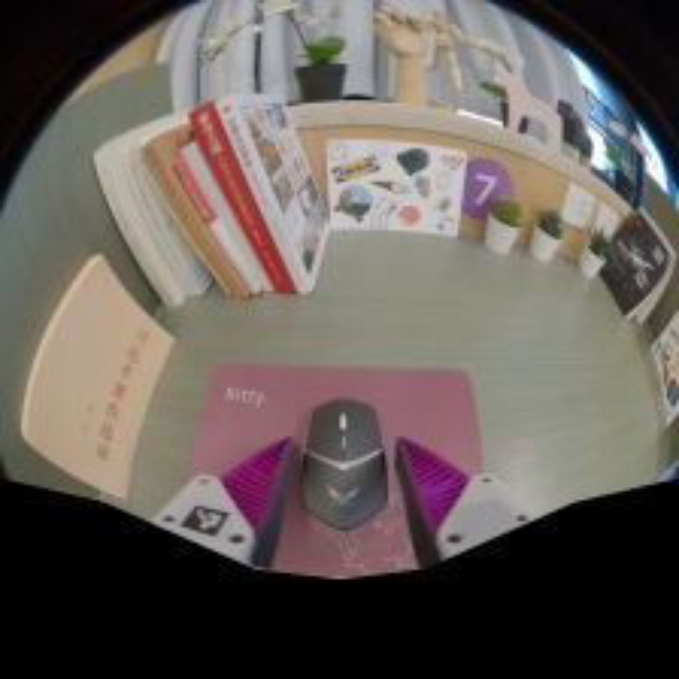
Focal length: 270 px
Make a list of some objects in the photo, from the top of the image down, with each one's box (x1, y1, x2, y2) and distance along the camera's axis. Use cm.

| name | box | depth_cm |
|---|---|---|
| red and white book | [215, 94, 330, 294] | 22.0 |
| red and white book | [188, 100, 297, 294] | 23.5 |
| beige book | [139, 124, 249, 300] | 16.1 |
| white sticker sheet | [327, 139, 467, 236] | 34.9 |
| red and white book | [182, 142, 273, 291] | 24.6 |
| purple round sticker | [461, 158, 515, 221] | 31.8 |
| red and white book | [173, 158, 264, 297] | 18.1 |
| small potted succulent | [485, 197, 521, 255] | 32.8 |
| small potted succulent | [530, 209, 564, 261] | 32.3 |
| pink mouse pad | [188, 364, 482, 579] | 23.4 |
| black computer mouse | [303, 400, 388, 530] | 15.9 |

